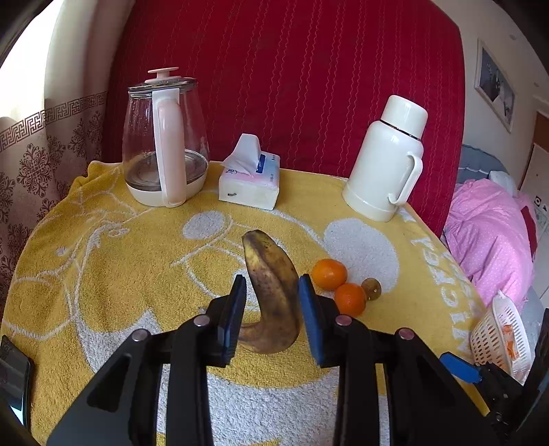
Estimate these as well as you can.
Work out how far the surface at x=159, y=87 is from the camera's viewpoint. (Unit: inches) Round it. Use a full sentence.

Along the camera's viewing axis, the surface at x=159, y=87 is 8 in out.

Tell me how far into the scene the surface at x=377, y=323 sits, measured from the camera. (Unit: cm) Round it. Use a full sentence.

The distance from the camera to the surface at x=377, y=323 is 21 cm.

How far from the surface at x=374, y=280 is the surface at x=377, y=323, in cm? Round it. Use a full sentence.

In the real scene, the surface at x=377, y=323 and the surface at x=374, y=280 are separated by 5 cm, point to point.

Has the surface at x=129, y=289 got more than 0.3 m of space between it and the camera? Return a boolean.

False

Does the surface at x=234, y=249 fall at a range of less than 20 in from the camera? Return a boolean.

True

